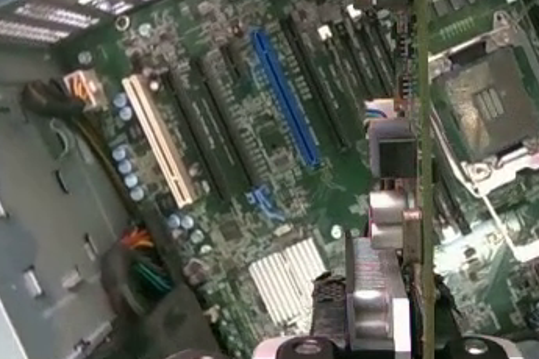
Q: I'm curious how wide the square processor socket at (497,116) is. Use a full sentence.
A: The square processor socket at (497,116) is approximately 4.8 cm in width.
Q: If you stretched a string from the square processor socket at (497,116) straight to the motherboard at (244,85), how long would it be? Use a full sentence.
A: The square processor socket at (497,116) and the motherboard at (244,85) are 16.0 cm apart.
